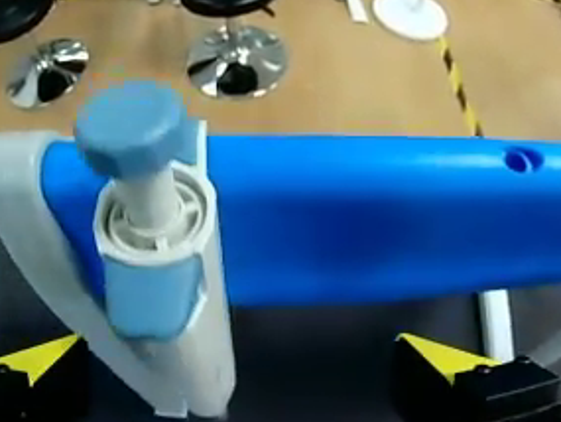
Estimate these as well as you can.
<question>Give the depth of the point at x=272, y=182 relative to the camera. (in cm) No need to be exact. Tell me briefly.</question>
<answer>Measured from the camera, the point at x=272, y=182 is 10 centimeters away.</answer>
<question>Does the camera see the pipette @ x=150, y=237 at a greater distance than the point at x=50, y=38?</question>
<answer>nope</answer>
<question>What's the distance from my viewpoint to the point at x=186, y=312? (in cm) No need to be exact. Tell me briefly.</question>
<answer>The estimated depth of the point at x=186, y=312 from the camera is 8 centimeters.</answer>
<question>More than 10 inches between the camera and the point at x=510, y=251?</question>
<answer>nope</answer>
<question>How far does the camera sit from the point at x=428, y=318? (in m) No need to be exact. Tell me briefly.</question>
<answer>Along the camera's viewing axis, the point at x=428, y=318 is 0.35 meters out.</answer>
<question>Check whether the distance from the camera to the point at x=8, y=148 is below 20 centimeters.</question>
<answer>yep</answer>
